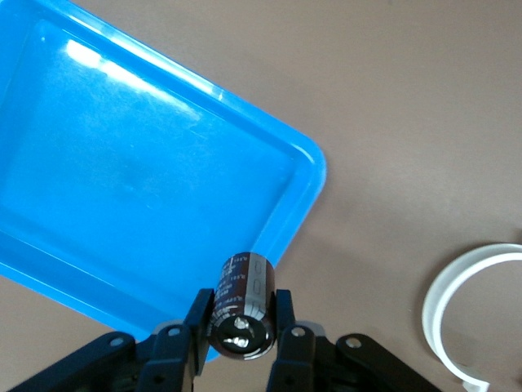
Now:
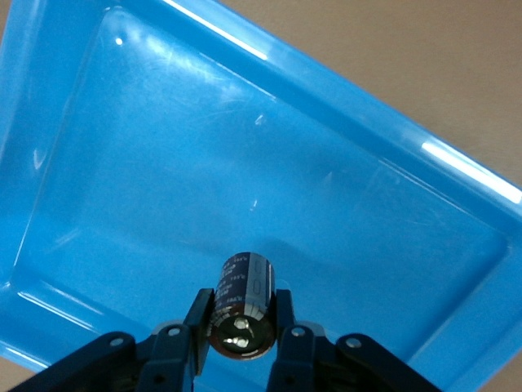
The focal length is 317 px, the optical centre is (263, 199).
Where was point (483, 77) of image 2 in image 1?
[260, 60]
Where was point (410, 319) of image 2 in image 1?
[245, 222]
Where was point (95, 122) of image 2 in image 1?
[28, 90]
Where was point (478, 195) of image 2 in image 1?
[251, 122]
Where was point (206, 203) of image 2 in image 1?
[102, 142]
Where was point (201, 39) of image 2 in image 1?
[89, 37]
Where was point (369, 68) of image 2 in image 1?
[193, 55]
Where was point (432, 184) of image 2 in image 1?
[239, 124]
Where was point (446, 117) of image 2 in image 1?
[243, 83]
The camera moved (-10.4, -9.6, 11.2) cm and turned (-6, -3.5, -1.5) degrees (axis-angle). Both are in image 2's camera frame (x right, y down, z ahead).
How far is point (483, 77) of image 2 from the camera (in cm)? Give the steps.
In image 1: (260, 60)
Lens distortion: small
With the camera's turn undone = (260, 60) rotated by (6, 3.5, 1.5) degrees = (284, 18)
Disparity in x = 284 − 483 = -199 px
Pixels from centre = 284 − 263 = 21 px
Depth = (focal length × move right − pixels from centre × move ahead) ÷ disparity = (317 × (-10.4) − 21 × 11.2) ÷ (-199) = (-3296.8 − 235.2) ÷ (-199) = -3532 ÷ (-199) = 17.7 cm
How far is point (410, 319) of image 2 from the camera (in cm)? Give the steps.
In image 1: (245, 222)
Lens distortion: small
With the camera's turn undone = (245, 222) rotated by (6, 3.5, 1.5) degrees = (264, 189)
Disparity in x = 264 − 410 = -146 px
Pixels from centre = 264 − 263 = 1 px
Depth = (focal length × move right − pixels from centre × move ahead) ÷ disparity = (317 × (-10.4) − 1 × 11.2) ÷ (-146) = (-3296.8 − 11.2) ÷ (-146) = -3308 ÷ (-146) = 22.7 cm
